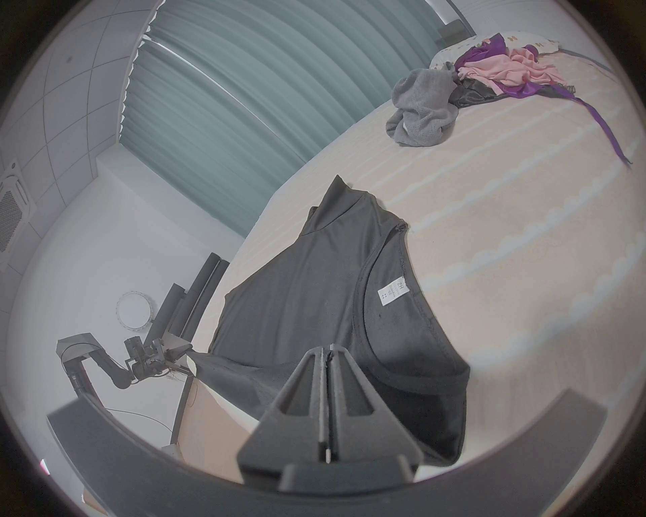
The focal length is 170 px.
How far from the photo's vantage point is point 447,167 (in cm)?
20.4

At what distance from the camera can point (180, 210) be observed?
1.92 meters

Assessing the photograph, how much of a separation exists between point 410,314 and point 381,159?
1.212 ft

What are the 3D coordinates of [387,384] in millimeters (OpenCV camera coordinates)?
(51, 99, 113)

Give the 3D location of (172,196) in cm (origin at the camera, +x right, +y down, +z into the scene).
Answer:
(-205.8, -83.6, 185.0)

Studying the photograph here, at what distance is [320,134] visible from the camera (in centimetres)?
132.3

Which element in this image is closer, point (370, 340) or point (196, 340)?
point (370, 340)

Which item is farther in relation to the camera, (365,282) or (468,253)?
(365,282)

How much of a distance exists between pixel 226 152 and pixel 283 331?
2.02 meters

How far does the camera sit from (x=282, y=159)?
1553mm

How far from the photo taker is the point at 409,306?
14.4 cm

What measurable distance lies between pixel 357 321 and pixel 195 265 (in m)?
2.54

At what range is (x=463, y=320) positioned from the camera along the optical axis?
4.18 inches

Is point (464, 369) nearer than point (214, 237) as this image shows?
Yes

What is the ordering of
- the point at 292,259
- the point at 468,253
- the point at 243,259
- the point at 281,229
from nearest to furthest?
the point at 468,253, the point at 292,259, the point at 281,229, the point at 243,259

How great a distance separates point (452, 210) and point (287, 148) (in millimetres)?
1686

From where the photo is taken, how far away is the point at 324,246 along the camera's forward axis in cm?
30.2

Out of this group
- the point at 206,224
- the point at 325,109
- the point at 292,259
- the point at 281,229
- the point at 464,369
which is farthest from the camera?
the point at 206,224

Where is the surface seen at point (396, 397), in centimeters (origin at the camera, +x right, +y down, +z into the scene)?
(5.6, 10.5, 10.4)

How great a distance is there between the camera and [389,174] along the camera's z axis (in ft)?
1.00

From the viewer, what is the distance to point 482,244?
124 mm

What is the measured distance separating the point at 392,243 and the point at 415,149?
240 millimetres

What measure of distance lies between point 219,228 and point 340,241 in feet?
8.53
